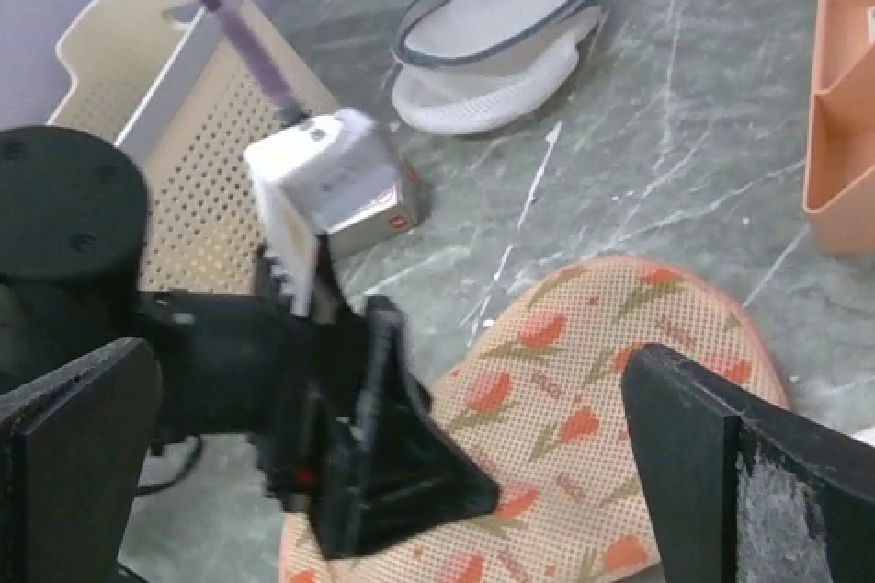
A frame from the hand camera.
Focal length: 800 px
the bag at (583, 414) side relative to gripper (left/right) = right
